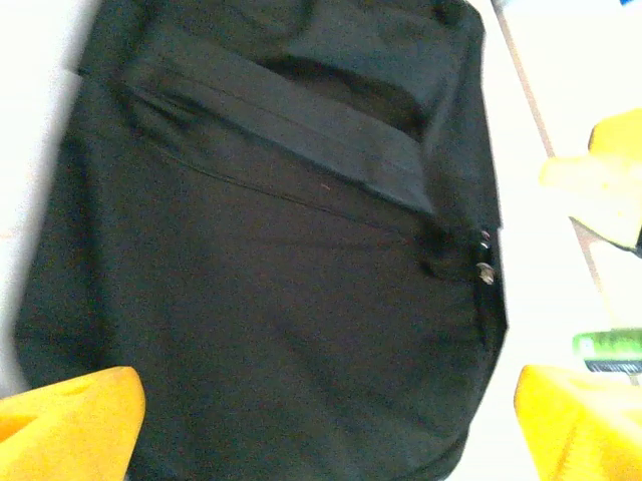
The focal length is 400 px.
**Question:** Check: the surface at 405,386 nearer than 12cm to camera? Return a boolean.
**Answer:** False

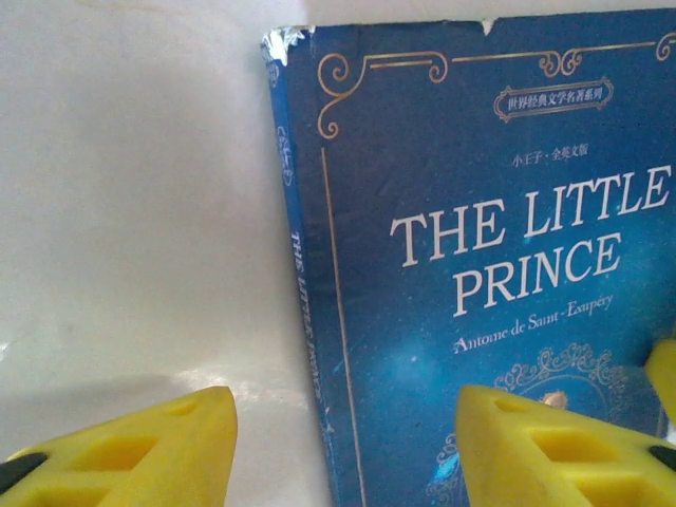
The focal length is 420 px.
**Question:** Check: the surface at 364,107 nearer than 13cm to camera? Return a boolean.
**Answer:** True

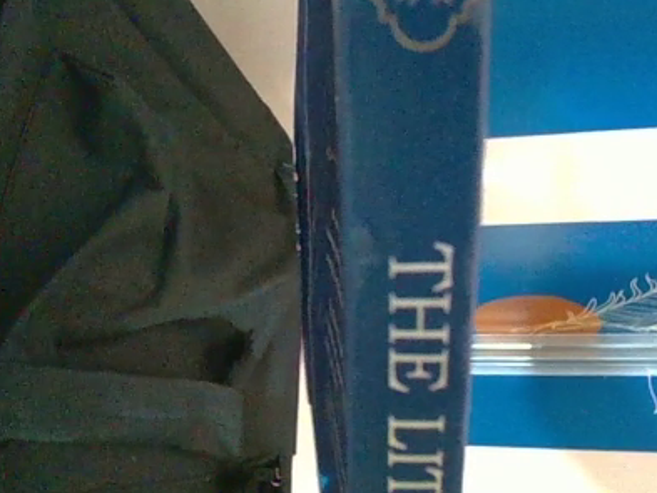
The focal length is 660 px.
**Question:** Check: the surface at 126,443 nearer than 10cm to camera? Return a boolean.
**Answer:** False

